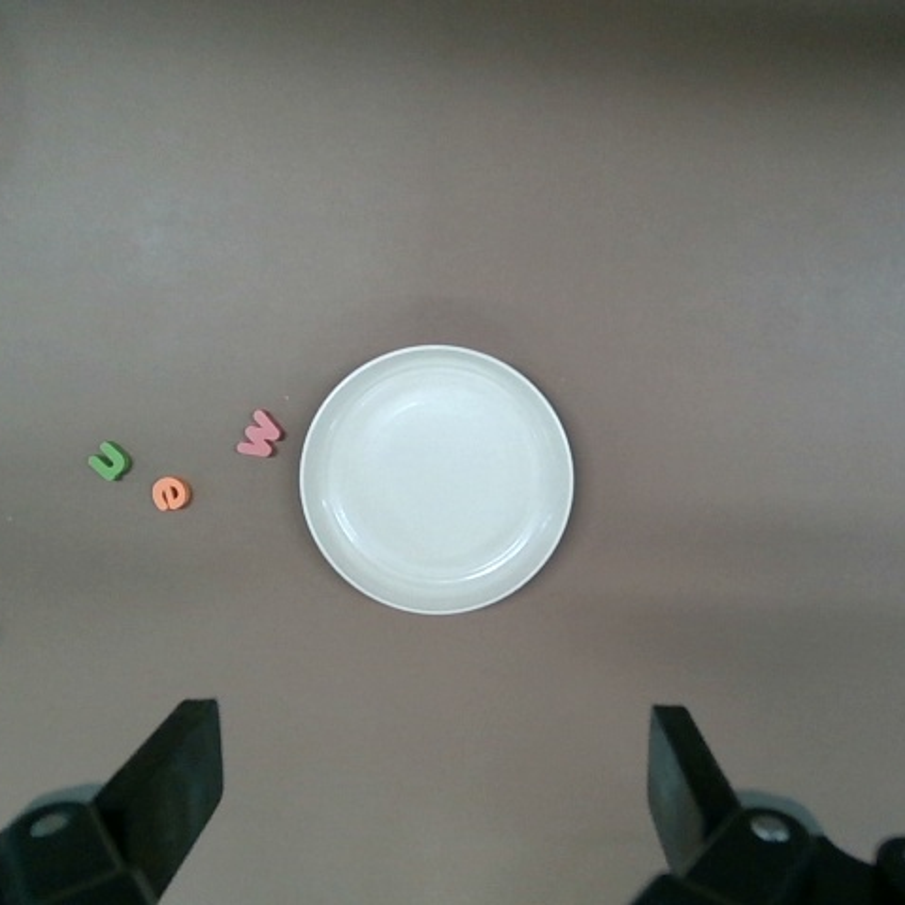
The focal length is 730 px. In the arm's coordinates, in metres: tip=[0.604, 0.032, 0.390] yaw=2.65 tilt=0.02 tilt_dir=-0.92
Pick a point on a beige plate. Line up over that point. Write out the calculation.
Beige plate: pixel (438, 481)
Going straight down, the gripper lands at: (479, 479)
Offset right in the picture ≈ -0.031 m
Offset up in the picture ≈ -0.001 m
Picture right, in the arm's axes = (cos(yaw), sin(yaw)) = (cos(2.65), sin(2.65)) = (-0.882, 0.472)
Picture up, in the arm's axes = (-sin(yaw), cos(yaw)) = (-0.472, -0.882)
Move = offset right * picture right + offset up * picture up = -0.031 * (-0.882, 0.472) + (-0.001) * (-0.472, -0.882) = (0.028, -0.014) m
Goal = tip + move = (0.604, 0.032) + (0.028, -0.014) = (0.632, 0.018) m
Length of the move = sqrt(0.028^2 + (-0.014)^2) = 0.031 m
Lined up already (within 0.02 m)? 0.031 >= 0.02, so no
